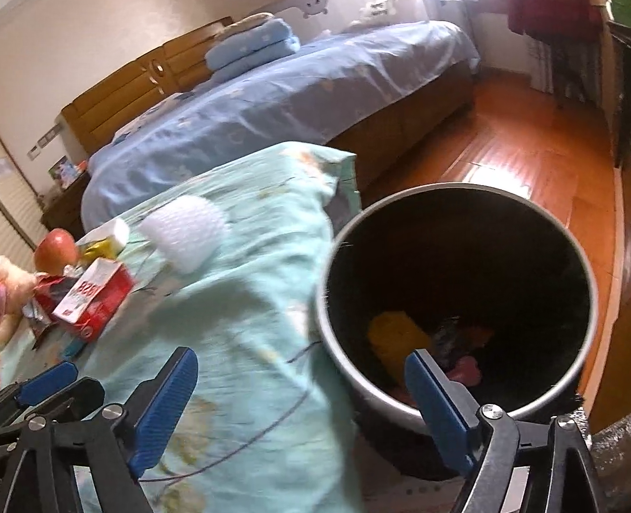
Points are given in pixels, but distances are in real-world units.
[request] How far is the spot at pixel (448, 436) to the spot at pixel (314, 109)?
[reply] 76.9 centimetres
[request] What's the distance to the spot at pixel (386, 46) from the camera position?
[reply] 83.3 centimetres
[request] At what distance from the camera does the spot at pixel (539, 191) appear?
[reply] 80.3 centimetres
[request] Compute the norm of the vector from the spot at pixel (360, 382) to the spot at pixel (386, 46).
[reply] 108.5 centimetres
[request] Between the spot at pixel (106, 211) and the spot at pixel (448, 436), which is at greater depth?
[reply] the spot at pixel (106, 211)
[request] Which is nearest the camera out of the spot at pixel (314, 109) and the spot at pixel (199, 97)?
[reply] the spot at pixel (314, 109)
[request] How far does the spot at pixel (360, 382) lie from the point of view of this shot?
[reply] 14.6 centimetres
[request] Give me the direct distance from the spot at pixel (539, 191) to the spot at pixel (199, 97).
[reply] 167.0 centimetres
